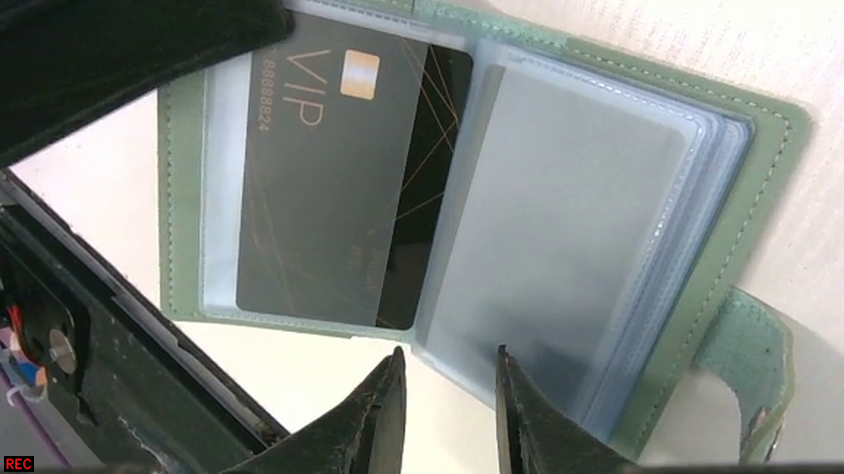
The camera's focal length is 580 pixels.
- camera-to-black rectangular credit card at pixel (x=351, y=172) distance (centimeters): 15
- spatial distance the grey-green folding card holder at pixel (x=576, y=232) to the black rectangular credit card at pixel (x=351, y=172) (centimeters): 6
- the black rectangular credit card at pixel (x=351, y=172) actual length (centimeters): 8
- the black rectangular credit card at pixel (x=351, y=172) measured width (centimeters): 5
